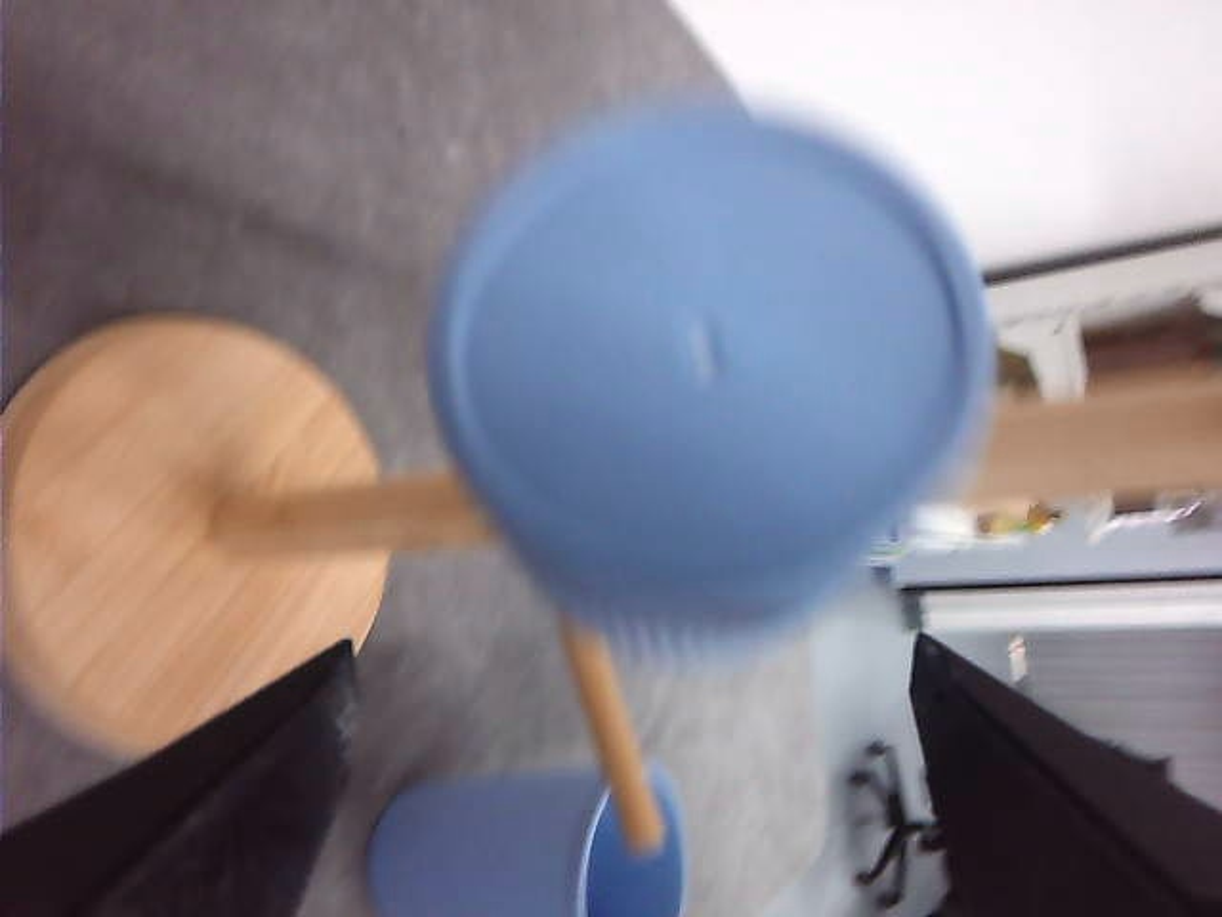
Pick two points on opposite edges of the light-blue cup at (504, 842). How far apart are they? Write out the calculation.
Actual span ≈ 12.7 cm
Endpoints: (371, 842), (682, 842)
Span in pixels = 682 - 371 = 311 px
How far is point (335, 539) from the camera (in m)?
0.27
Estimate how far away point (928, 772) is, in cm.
12.0
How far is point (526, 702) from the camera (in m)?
0.46
